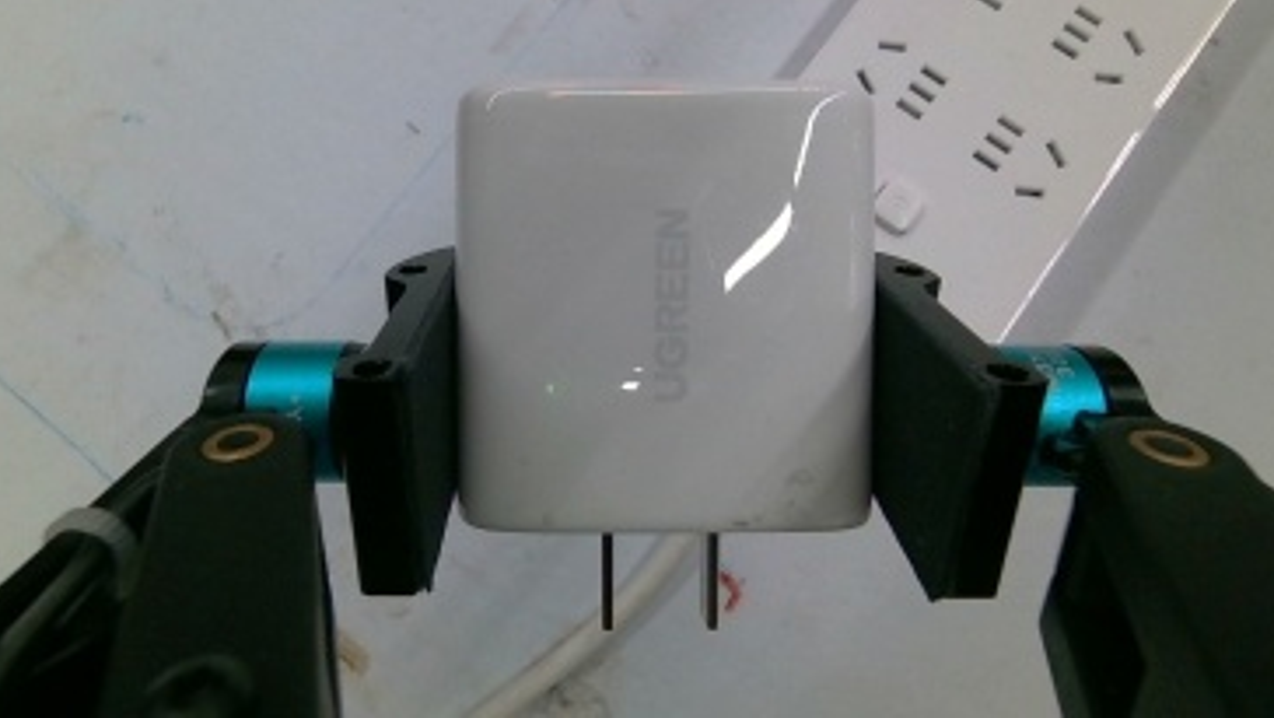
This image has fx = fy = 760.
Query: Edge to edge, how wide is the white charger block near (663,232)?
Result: 4.9 centimetres
